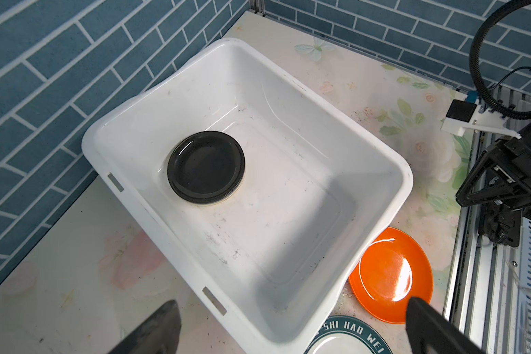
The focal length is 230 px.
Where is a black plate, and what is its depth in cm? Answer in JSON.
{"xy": [208, 161], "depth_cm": 47.2}
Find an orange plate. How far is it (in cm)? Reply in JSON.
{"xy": [393, 274], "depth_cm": 42.1}
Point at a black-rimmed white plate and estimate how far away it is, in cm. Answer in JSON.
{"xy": [345, 341], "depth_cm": 37.3}
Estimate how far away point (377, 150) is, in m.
0.36
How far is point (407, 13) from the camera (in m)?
0.58
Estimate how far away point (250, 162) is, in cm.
49.9
